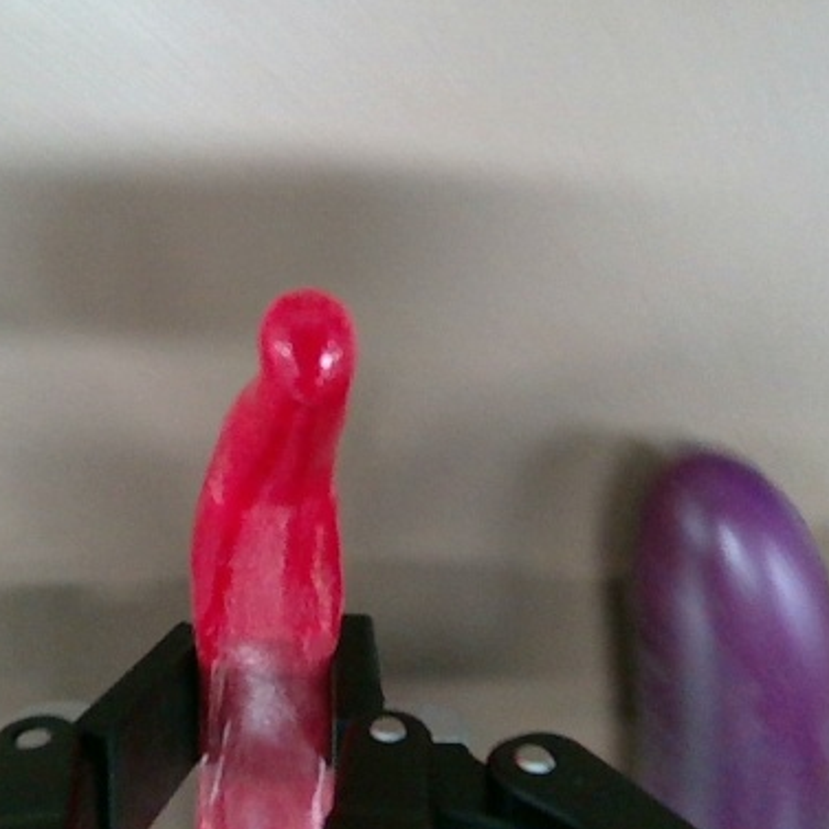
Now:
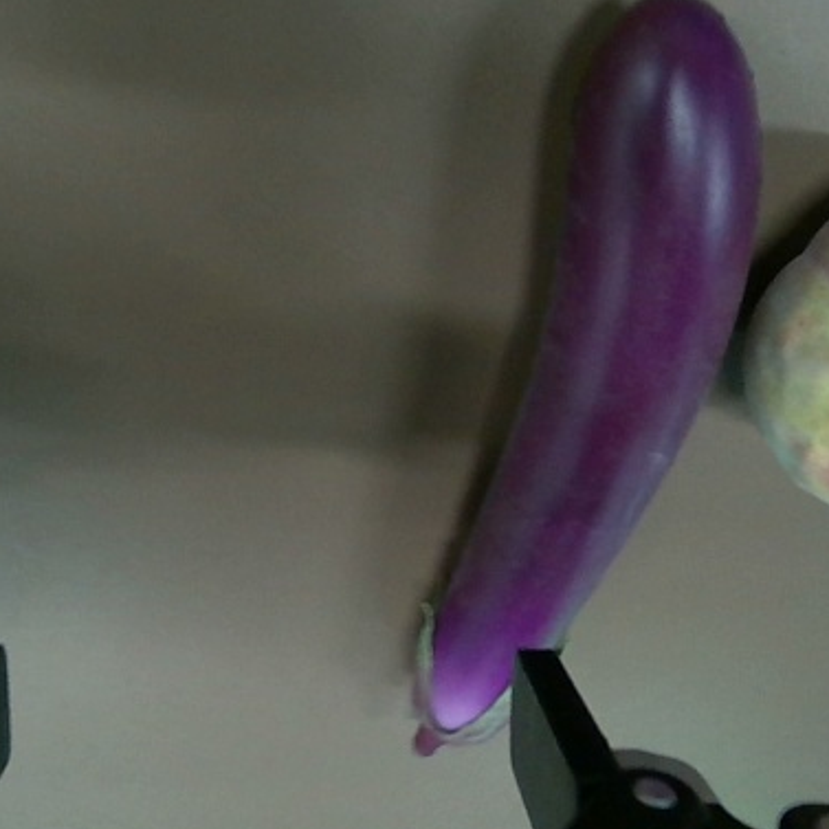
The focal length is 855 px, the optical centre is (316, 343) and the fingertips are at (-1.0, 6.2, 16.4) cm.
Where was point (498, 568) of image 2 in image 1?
out of view
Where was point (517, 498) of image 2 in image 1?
out of view
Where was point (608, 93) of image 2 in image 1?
[661, 552]
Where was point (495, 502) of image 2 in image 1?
out of view
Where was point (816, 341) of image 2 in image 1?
out of view
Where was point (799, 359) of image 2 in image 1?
out of view
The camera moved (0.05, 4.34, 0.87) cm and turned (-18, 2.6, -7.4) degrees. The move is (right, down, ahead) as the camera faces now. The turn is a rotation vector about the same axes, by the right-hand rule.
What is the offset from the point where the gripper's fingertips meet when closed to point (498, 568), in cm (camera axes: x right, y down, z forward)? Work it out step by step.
Match in image 1: out of view, so can't triangulate
Depth: about 23.1 cm
Right of the camera = (x - centre x) * depth / focal length = (498 - 316) * 23.1 / 855 = 4.9 cm
Down from the camera = (y - centre y) * depth / focal length = (568 - 343) * 23.1 / 855 = 6.1 cm
Offset = (right, down, depth) - fingertips = (4.9, 6.1, 23.1) - (-1.0, 6.2, 16.4) = (5.9, -0.1, 6.7) cm
If I closed now, would that point be between the fingertips? no
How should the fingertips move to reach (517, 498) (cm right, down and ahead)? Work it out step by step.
Match in image 1: out of view, so can't triangulate
Depth: about 21.8 cm
Right of the camera = (x - centre x) * depth / focal length = (517 - 316) * 21.8 / 855 = 5.1 cm
Down from the camera = (y - centre y) * depth / focal length = (498 - 343) * 21.8 / 855 = 4.0 cm
Offset = (right, down, depth) - fingertips = (5.1, 4.0, 21.8) - (-1.0, 6.2, 16.4) = (6.1, -2.2, 5.4) cm
If I closed now, would that point be between the fingertips? no
